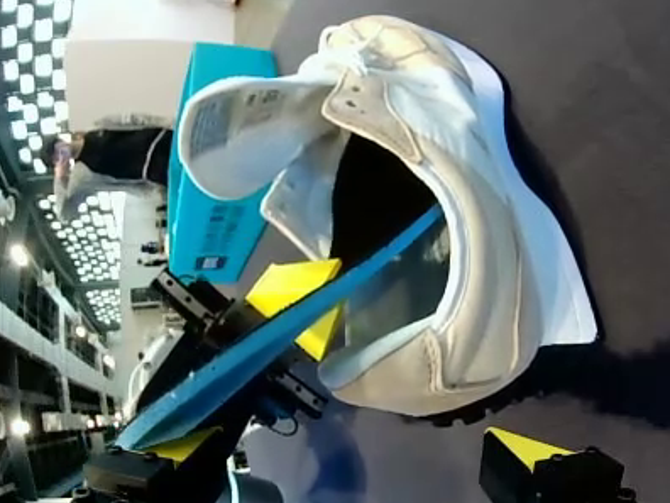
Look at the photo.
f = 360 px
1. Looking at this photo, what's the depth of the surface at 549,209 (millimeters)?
Approx. 163 mm
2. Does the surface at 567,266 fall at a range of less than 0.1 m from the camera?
No
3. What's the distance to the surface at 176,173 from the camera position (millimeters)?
Approx. 756 mm
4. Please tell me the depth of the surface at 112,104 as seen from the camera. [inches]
Approx. 167.6 in
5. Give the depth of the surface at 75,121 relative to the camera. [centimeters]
Approx. 407.1 cm
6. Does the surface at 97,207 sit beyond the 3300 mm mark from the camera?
Yes
